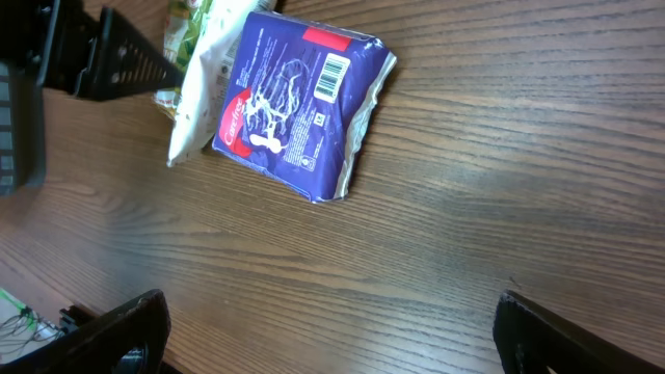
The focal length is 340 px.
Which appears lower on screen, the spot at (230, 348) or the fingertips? The spot at (230, 348)
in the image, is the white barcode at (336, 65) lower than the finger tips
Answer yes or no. No
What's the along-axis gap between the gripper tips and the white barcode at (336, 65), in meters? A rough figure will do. ~0.18 meters
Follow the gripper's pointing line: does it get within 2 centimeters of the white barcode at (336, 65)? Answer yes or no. No
